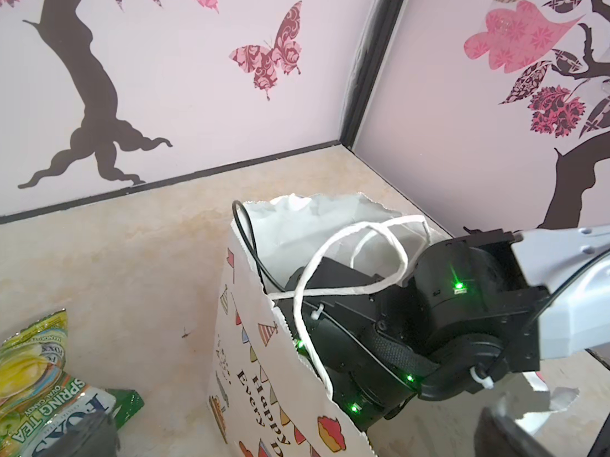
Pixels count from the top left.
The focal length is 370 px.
1. If this photo were printed and then turned round through a full circle, which side would the green packet at (3, 408) be on, right or left? Return JSON.
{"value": "left"}
2. To nudge the green packet at (3, 408) with the gripper, which way should the gripper head, right or left, from the camera's view? Return JSON.
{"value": "left"}
